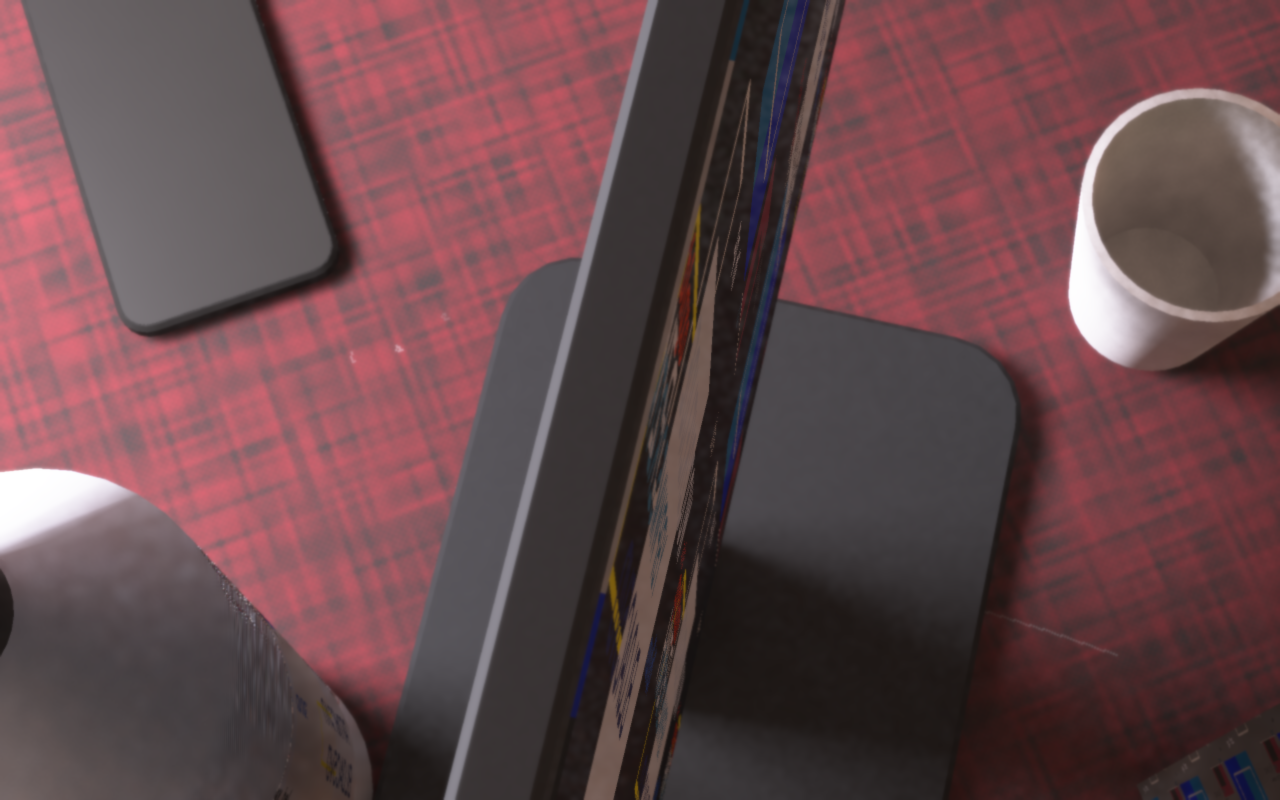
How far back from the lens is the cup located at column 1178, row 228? About 0.739 m.
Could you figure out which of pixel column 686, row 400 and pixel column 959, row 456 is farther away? Pixel column 959, row 456.
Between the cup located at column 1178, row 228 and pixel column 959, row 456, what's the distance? About 0.107 m.
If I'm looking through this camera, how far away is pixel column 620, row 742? About 0.284 m.
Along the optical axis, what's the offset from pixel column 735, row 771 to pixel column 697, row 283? About -0.456 m.
